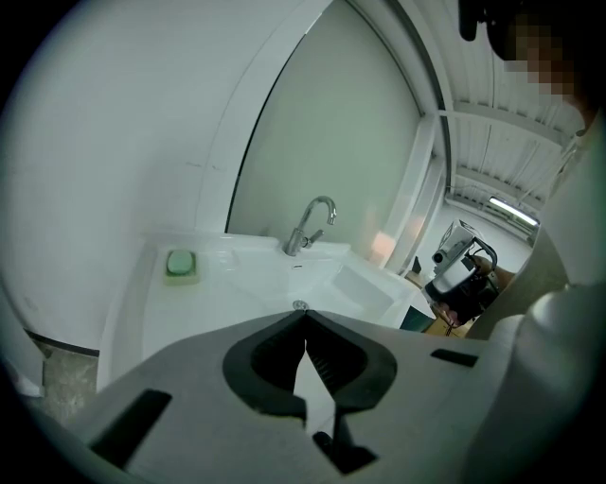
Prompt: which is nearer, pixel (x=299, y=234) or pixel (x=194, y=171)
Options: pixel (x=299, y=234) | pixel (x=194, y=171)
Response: pixel (x=194, y=171)

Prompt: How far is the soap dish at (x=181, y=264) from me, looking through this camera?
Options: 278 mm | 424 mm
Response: 278 mm

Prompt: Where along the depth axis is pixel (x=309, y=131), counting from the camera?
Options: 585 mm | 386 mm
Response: 585 mm

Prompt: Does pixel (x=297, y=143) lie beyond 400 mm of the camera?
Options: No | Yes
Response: Yes

